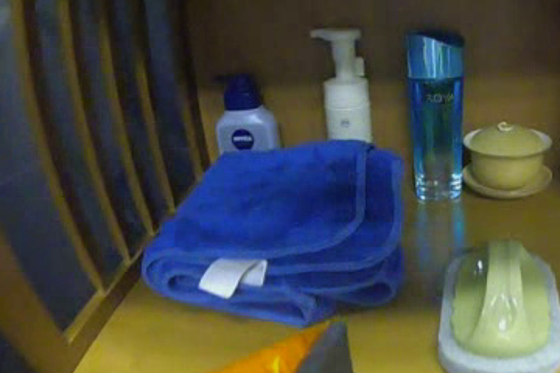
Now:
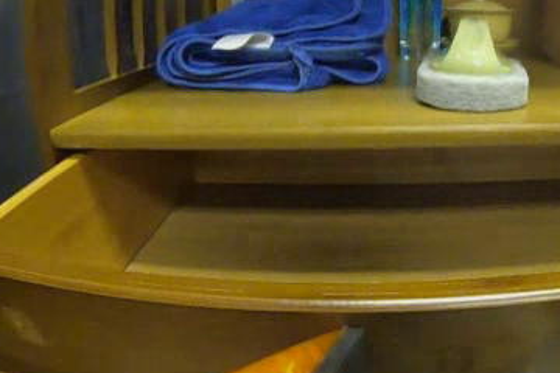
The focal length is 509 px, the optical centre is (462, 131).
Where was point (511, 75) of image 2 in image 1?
[544, 350]
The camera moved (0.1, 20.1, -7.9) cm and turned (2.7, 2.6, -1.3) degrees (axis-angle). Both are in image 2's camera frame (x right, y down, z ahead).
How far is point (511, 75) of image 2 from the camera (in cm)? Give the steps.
Same point in image 1: (544, 350)
Lens distortion: too large to triangulate
Depth ≈ 34.1 cm
